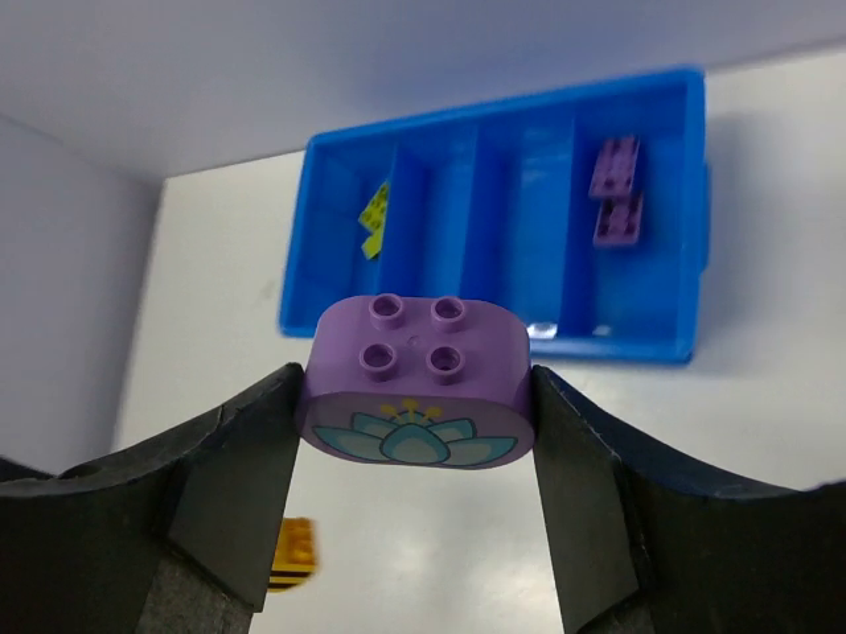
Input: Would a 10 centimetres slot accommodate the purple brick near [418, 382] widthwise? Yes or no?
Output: yes
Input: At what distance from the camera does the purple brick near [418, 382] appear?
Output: approximately 12.4 centimetres
